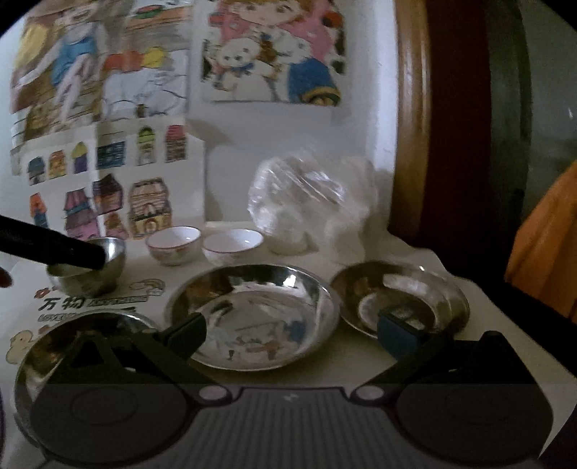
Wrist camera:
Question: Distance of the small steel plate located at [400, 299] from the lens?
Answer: approximately 291 mm

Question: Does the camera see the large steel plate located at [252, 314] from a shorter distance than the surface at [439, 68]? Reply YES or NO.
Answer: YES

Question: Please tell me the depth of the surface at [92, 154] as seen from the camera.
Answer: approximately 334 mm

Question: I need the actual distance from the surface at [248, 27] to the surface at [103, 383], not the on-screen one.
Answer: approximately 504 mm

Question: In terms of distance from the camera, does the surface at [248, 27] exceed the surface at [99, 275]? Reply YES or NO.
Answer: YES

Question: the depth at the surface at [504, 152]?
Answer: approximately 407 mm

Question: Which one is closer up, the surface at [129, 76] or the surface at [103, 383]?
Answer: the surface at [103, 383]

